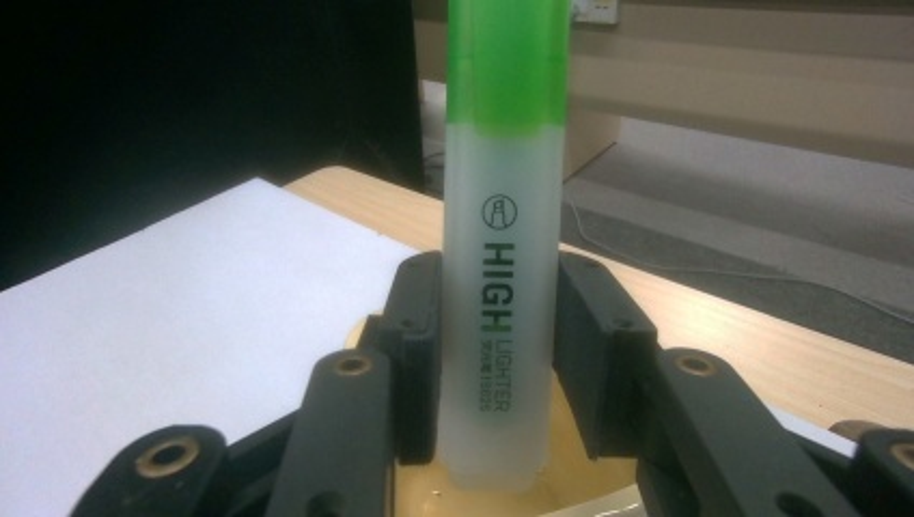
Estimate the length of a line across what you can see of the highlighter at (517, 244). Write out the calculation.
True size ≈ 2.2 cm
Edge pixels: (445, 243), (557, 246)
Size in pixels = √((557 - 445)² + (246 - 243)²) = 112 px
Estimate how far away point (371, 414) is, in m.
0.060
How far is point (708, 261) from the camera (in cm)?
139.3
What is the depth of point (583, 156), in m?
1.848
